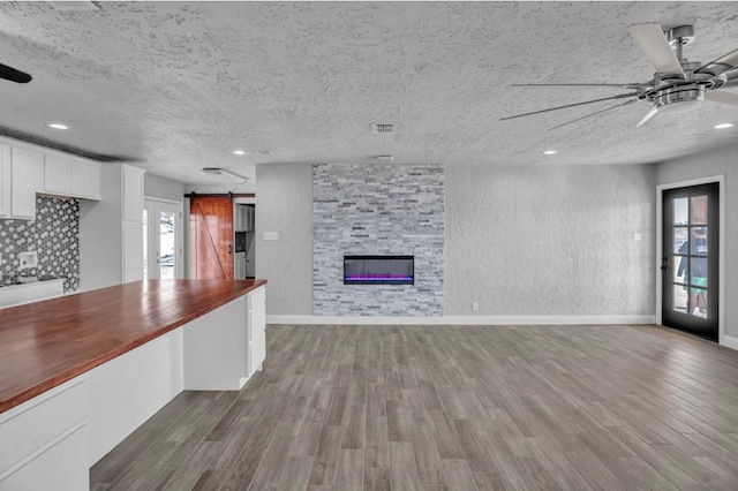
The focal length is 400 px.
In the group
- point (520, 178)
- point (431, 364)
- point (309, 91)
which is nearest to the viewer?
point (309, 91)

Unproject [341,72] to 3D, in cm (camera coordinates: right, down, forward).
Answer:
(-17, -110, 253)

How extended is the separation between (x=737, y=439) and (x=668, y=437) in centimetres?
41

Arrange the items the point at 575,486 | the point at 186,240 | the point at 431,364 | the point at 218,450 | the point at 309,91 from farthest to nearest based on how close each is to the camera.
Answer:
the point at 186,240, the point at 431,364, the point at 309,91, the point at 218,450, the point at 575,486

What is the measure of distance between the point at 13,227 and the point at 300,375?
141 inches

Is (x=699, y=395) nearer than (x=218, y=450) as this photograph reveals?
No

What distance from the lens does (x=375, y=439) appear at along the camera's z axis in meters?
2.53

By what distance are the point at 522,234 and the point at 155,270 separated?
620 centimetres

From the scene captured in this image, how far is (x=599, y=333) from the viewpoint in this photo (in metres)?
5.33

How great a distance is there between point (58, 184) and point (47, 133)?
2.38ft

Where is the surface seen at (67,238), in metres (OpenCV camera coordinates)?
(-3.89, -0.10, 5.13)

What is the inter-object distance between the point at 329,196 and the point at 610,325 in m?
4.53

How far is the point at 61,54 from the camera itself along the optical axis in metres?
2.27

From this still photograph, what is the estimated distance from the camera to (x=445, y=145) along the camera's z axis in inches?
181

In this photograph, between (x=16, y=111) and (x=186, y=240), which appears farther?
(x=186, y=240)

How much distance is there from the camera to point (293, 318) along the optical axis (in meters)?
5.86

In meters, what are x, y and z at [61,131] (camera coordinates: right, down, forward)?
(-3.06, -1.13, 3.96)

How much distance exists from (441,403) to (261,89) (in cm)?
268

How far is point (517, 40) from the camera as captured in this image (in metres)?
2.14

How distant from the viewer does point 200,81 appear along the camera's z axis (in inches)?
105

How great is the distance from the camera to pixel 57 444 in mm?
1272

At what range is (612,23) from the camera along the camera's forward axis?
1971 millimetres

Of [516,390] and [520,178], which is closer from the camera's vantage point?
[516,390]
